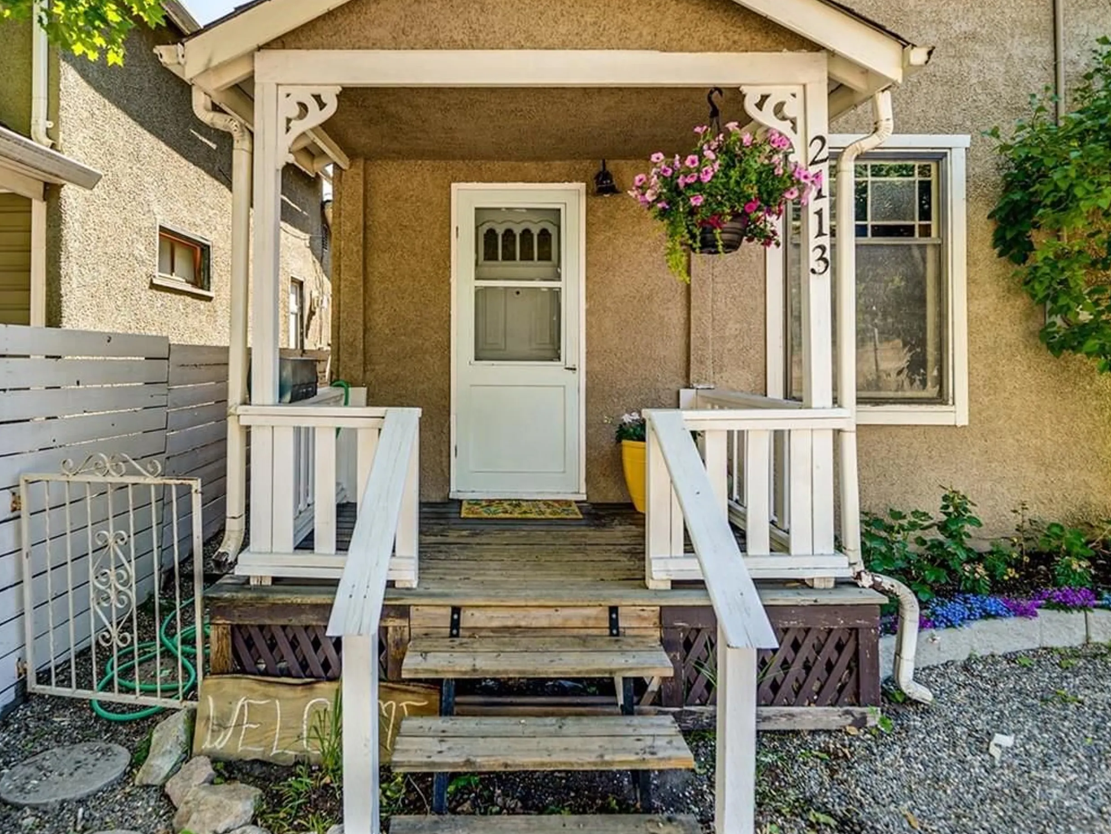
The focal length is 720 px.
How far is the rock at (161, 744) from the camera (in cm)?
286.5
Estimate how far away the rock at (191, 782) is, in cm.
268.2
